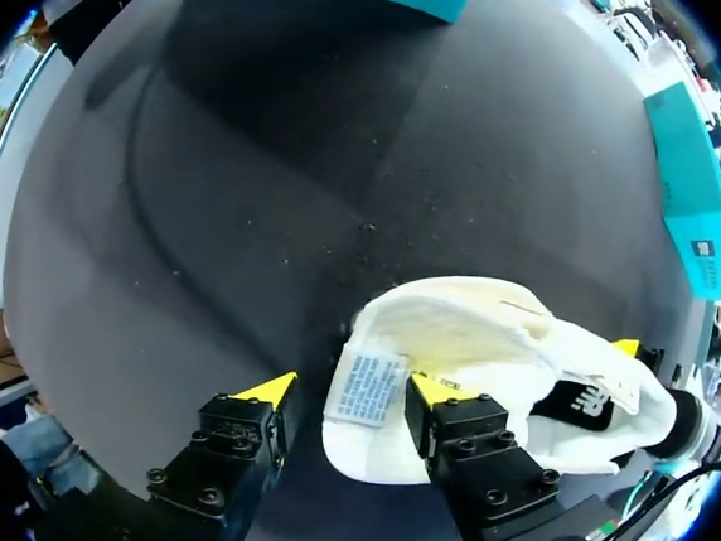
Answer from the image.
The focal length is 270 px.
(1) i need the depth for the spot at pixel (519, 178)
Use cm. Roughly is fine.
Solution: 17 centimetres
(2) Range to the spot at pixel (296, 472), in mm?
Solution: 165 millimetres
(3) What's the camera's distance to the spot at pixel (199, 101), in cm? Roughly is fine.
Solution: 15 centimetres
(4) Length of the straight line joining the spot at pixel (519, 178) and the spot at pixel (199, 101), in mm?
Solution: 264 millimetres
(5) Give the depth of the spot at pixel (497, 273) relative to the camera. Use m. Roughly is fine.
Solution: 0.17 metres
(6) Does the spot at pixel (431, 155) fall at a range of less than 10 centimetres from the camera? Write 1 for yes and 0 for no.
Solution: 0
